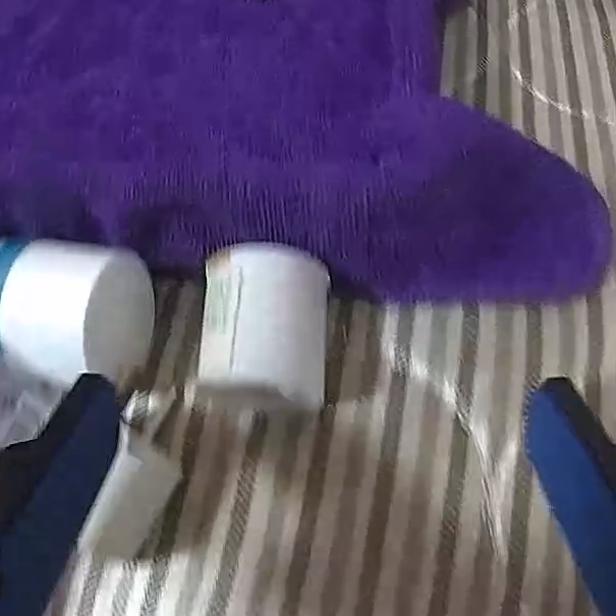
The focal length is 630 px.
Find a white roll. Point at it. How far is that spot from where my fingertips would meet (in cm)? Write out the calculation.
Where the fingertips would meet: at (328, 392), depth: about 12.9 cm
White roll: at (262, 351), depth: about 12.9 cm
Ahead = object depth - fingertip depth = 12.9 - 12.9 = 0.0 cm
Right of the fingertips: about -1.4 cm
Down from the fingertips: about -0.9 cm
Straight-line distance = sqrt(ahead^2 + right^2 + down^2) = sqrt(0.0^2 + (-1.4)^2 + (-0.9)^2) = 1.7 cm
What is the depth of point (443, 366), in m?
0.147
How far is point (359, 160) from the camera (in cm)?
13.9
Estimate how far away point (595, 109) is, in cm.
19.0
